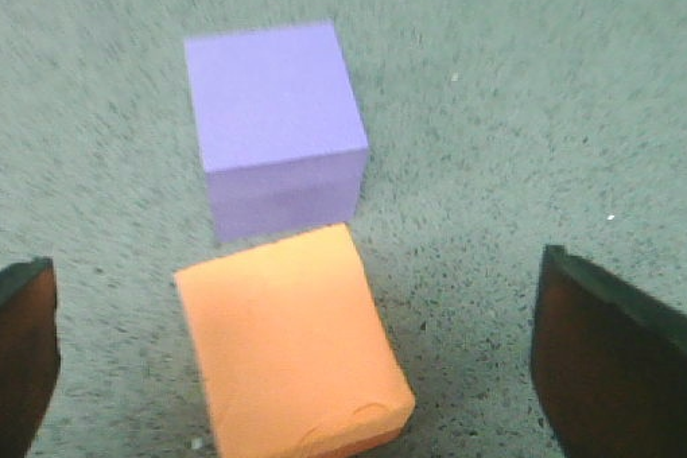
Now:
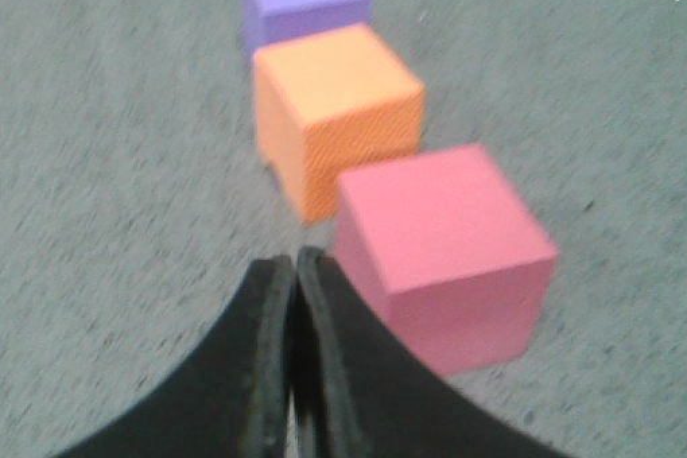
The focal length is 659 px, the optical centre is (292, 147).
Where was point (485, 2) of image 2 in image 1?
[548, 57]
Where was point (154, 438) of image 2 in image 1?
on the gripper
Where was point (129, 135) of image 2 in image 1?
hidden
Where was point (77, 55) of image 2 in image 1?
out of view
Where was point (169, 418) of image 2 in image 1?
on the gripper
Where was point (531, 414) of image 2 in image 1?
out of view
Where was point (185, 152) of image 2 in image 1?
[92, 324]
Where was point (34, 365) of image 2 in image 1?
out of view
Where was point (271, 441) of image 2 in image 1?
on the gripper
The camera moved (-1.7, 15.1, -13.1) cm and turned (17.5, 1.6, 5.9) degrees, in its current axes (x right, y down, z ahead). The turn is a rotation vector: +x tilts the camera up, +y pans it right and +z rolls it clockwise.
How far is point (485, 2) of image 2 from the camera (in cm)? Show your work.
Match in image 1: (548, 57)
Lens distortion: small
Corrected for the turn = (548, 57) rotated by (-17.5, -1.6, -5.9) degrees = (527, 235)
Disparity in y = 235 - 2 = 233 px
Pixels from centre = 235 - 147 = 88 px
Depth = (focal length × move down - pixels from centre × move ahead) / disparity = (659 × 15.1 - 88 × (-13.1)) / 233 = (9950.9 - (-1152.8)) / 233 = 11103.7 / 233 = 47.7 cm
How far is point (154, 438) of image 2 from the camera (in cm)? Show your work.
Match in image 1: it moves with the camera, so can't triangulate
Depth by eye ≈ 6.4 cm
